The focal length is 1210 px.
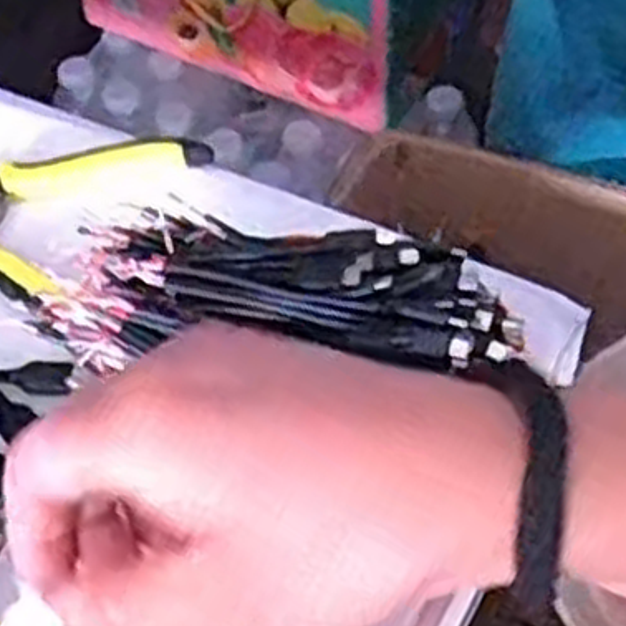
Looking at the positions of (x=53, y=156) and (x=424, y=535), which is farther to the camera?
(x=53, y=156)

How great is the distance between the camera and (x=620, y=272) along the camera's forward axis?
81.1cm

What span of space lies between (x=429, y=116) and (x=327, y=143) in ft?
0.332

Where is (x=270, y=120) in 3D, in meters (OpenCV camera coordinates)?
(-0.036, -0.167, 1.034)

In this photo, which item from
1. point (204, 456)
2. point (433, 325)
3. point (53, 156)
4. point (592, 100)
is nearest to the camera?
point (204, 456)

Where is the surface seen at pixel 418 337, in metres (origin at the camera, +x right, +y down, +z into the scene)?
(0.036, 0.008, 0.416)

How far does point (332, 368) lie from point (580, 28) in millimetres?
507

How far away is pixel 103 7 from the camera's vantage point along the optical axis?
42.15 inches

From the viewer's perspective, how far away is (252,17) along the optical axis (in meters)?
0.985

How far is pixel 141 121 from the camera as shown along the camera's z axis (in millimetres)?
1058

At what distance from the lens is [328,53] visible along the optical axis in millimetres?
969

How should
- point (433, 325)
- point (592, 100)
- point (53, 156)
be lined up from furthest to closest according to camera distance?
point (592, 100) → point (53, 156) → point (433, 325)

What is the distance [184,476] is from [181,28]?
82.0cm

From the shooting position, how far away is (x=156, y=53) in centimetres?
108.1

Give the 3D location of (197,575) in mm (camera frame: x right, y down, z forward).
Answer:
(-26, 60, 283)

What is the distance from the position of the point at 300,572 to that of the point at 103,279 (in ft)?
0.672

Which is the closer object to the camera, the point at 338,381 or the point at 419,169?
the point at 338,381

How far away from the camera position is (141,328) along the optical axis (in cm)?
43.8

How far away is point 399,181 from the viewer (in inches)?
33.38

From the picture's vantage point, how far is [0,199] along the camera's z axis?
567 millimetres

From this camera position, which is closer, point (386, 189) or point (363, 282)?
point (363, 282)

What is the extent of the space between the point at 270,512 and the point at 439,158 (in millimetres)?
589

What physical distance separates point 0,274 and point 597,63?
41.5cm
